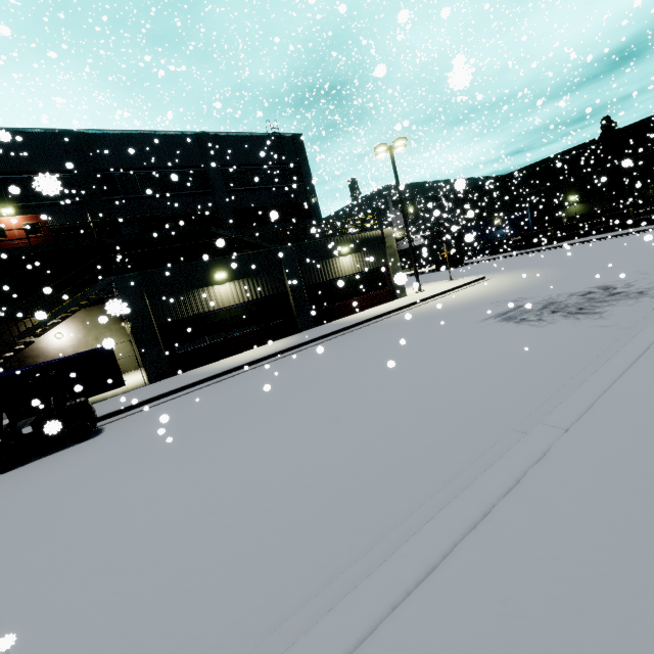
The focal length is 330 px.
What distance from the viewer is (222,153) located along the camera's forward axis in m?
24.7

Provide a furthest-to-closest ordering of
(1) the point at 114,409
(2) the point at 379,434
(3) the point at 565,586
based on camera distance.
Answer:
1. (1) the point at 114,409
2. (2) the point at 379,434
3. (3) the point at 565,586

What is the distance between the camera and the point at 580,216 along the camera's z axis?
35969 mm

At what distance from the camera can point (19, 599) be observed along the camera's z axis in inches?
161

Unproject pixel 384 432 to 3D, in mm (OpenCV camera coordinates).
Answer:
(1037, 1900, 5875)

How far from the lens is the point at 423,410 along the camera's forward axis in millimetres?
6348

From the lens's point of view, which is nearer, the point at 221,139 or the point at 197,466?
the point at 197,466

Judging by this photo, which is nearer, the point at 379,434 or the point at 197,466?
the point at 379,434

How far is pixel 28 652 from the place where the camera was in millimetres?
3348

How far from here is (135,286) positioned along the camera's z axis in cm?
1452

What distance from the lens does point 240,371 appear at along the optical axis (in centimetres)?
1345

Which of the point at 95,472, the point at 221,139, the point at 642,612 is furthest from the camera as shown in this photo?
the point at 221,139

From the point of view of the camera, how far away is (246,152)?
2566cm

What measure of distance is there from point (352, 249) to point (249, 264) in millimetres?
6983

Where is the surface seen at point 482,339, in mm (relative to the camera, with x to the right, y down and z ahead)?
(4665, 382, 9789)

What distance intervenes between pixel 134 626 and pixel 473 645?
3265 millimetres

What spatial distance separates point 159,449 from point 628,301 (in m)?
13.7

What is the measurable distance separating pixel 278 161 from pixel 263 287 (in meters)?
14.7

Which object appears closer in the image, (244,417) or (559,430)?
(559,430)

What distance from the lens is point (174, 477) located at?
20.3ft

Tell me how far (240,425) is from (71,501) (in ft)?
11.2

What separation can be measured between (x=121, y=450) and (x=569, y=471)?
9.32 meters

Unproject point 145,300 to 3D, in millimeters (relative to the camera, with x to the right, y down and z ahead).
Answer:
(-8169, -1174, 14727)
